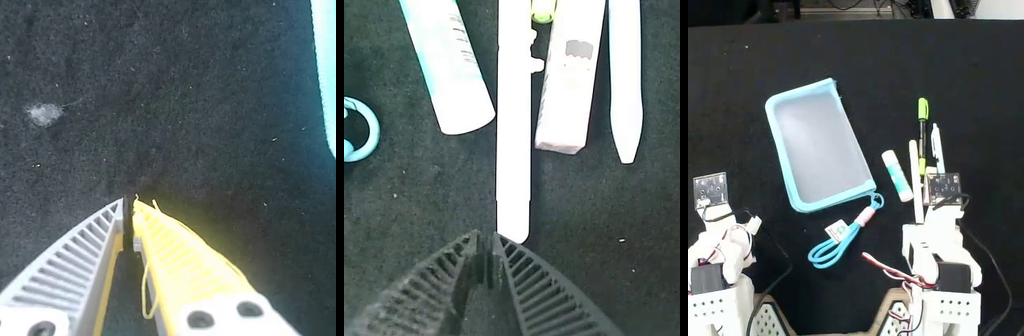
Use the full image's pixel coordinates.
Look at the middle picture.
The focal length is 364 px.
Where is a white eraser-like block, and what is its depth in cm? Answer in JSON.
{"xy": [571, 80], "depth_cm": 13.7}
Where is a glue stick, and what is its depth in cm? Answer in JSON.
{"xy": [448, 64], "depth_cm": 13.6}
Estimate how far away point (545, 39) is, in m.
0.152
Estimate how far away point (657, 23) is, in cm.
14.8
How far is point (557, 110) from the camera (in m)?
0.136
